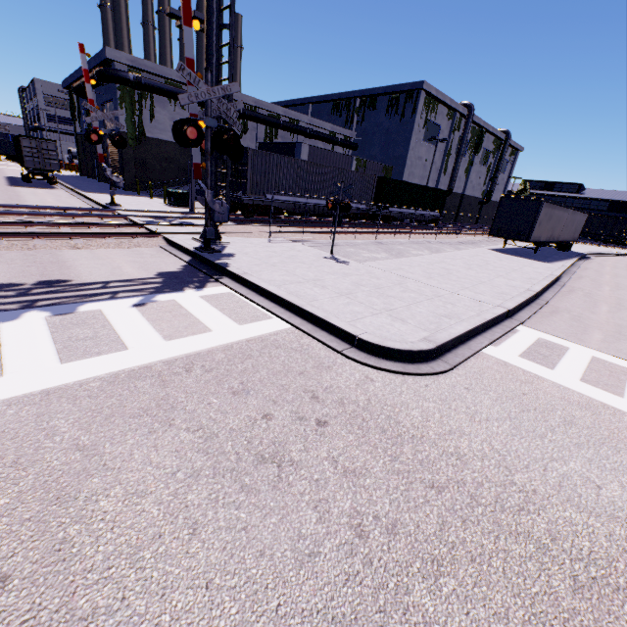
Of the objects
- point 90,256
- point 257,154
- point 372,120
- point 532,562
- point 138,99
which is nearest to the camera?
point 532,562

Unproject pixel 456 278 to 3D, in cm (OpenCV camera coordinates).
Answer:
(530, -129, 1166)

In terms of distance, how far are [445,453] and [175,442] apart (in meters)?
3.06

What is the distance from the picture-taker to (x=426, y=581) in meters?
2.42

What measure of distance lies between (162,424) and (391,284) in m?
7.67

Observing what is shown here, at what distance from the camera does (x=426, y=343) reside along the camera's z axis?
5855mm

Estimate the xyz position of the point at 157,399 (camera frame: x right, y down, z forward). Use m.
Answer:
(-1.96, 1.08, 3.93)

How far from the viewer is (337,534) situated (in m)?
2.67

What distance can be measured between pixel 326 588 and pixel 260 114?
40353 mm

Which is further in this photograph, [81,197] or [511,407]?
[81,197]

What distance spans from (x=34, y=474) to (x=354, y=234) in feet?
62.5

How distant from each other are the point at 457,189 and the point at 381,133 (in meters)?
18.6

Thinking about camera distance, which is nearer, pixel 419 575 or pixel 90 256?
pixel 419 575

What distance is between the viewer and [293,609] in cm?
215

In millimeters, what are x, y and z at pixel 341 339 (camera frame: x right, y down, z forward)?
(539, 501, 6051)

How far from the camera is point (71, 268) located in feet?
26.3

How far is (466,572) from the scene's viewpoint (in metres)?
2.52

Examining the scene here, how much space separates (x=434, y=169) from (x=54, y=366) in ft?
170

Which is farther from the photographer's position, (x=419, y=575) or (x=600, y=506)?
(x=600, y=506)

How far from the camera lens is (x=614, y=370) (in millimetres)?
6500

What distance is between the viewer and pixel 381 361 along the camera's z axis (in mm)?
5457

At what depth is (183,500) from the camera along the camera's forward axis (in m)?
2.77

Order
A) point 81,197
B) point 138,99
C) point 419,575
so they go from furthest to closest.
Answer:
point 138,99
point 81,197
point 419,575
